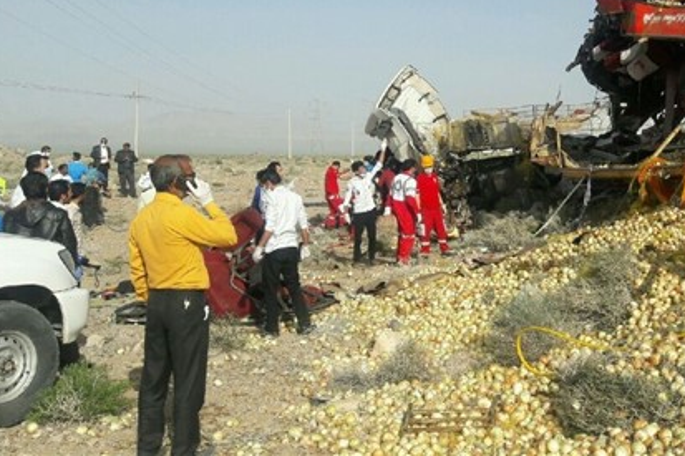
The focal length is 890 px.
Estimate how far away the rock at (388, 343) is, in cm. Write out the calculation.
Endpoints: (373, 342), (405, 342)
Real span ≈ 30.9 cm
Apparent span = 405 − 373 = 32 px
Depth = focal length × real span / apparent span = 890 × 30.9 / 32 = 859.4 cm
